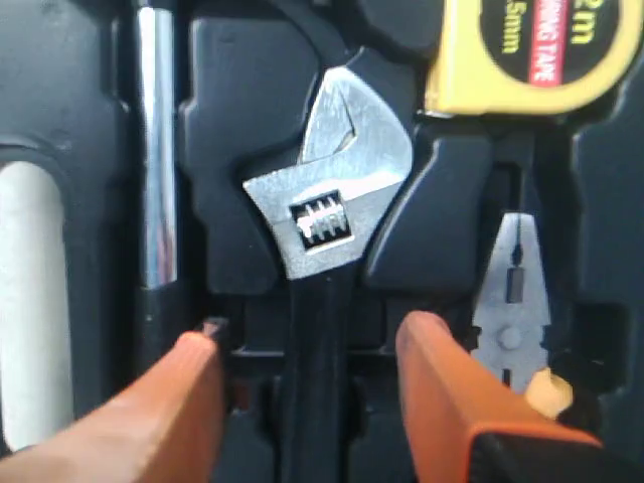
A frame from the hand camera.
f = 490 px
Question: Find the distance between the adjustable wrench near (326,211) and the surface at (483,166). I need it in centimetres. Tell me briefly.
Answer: Best guess: 4.7 centimeters.

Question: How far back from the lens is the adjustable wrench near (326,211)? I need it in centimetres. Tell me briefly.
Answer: Maybe 14.2 centimeters.

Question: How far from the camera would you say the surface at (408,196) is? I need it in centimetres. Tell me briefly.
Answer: Approximately 14.2 centimeters.

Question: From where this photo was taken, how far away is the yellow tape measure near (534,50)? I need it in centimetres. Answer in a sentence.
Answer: It's 13.4 centimeters away.

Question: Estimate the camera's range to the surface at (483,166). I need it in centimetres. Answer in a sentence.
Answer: It's roughly 14.2 centimeters from the lens.

